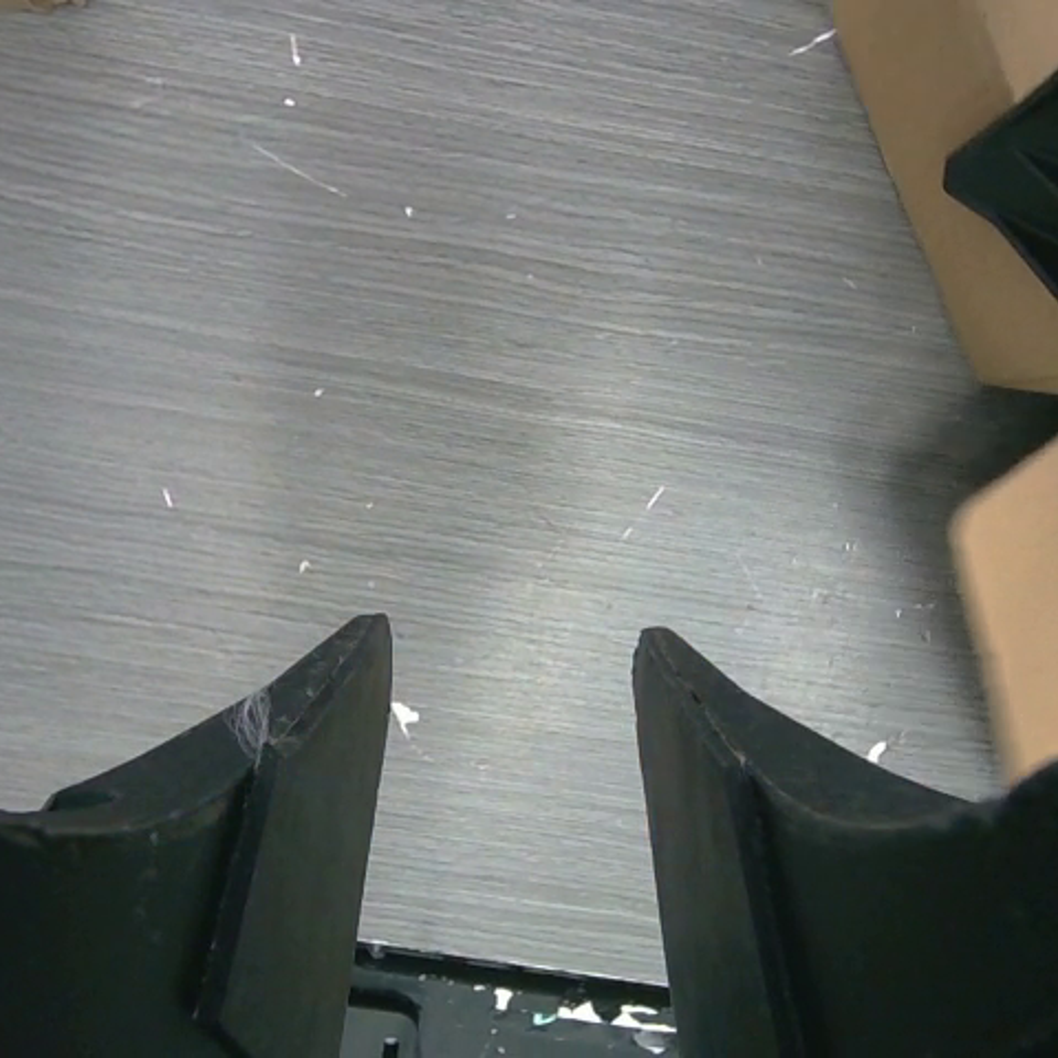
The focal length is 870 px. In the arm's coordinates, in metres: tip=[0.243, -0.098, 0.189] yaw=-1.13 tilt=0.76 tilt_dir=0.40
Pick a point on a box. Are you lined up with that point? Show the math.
Box: pixel (940, 67)
Spot straight below the gripper: (488, 521)
Error right in the picture ≈ 0.138 m
Error up in the picture ≈ 0.149 m
Picture right, in the arm's axes = (cos(yaw), sin(yaw)) = (cos(-1.13), sin(-1.13)) = (0.427, -0.904)
Picture up, in the arm's axes = (-sin(yaw), cos(yaw)) = (0.904, 0.427)
Move = error right × picture right + error up × picture up = 0.138 × (0.427, -0.904) + 0.149 × (0.904, 0.427) = (0.194, -0.061) m
New position = tip + move = (0.243, -0.098) + (0.194, -0.061) = (0.437, -0.159) m
Distance to move = √(0.194² + (-0.061)²) = 0.203 m
Lined up (within 0.02 m)? 0.203 ≥ 0.02, so no
